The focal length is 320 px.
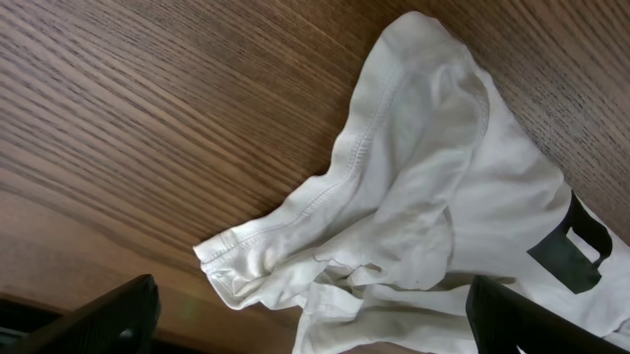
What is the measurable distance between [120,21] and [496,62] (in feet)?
0.559

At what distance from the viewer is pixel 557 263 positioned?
0.196 metres

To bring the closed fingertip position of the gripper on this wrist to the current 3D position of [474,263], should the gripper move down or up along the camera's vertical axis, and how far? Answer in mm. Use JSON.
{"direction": "down", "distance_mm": 22}

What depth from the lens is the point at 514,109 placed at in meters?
0.166

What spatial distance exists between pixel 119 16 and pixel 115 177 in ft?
0.295

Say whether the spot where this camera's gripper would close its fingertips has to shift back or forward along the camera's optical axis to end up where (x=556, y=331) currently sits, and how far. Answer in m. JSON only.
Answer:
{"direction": "back", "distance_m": 0.033}

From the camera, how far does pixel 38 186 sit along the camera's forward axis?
184 mm

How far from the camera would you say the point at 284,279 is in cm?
20.7

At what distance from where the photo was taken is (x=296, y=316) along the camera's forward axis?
0.276 m

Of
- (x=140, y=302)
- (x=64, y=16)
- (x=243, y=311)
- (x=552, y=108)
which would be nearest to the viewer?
(x=140, y=302)

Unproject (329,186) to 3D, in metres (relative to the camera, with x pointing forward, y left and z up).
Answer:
(0.182, -0.008, -0.005)

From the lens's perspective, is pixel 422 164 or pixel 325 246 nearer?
pixel 422 164

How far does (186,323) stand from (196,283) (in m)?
0.061

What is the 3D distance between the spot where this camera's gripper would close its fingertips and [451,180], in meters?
0.084

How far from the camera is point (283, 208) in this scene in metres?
0.195

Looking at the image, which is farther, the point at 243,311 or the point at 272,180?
the point at 243,311

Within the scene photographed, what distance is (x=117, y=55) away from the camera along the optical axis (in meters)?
0.143

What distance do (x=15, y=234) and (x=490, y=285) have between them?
27.2 centimetres

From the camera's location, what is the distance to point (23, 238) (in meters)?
0.209

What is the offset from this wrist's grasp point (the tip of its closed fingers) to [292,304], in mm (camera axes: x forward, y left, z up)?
(125, 15, -54)

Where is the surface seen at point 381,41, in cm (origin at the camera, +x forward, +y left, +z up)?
(13.8, -2.8, 5.9)

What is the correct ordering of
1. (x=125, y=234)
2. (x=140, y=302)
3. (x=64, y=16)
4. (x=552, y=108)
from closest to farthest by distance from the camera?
(x=140, y=302) → (x=64, y=16) → (x=552, y=108) → (x=125, y=234)

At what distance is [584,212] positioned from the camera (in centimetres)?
19.8

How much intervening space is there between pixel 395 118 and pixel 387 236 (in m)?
0.063

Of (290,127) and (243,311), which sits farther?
(243,311)

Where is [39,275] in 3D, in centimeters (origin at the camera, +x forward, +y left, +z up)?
(23.2, 20.3, -7.2)

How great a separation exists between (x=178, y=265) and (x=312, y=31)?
185 mm
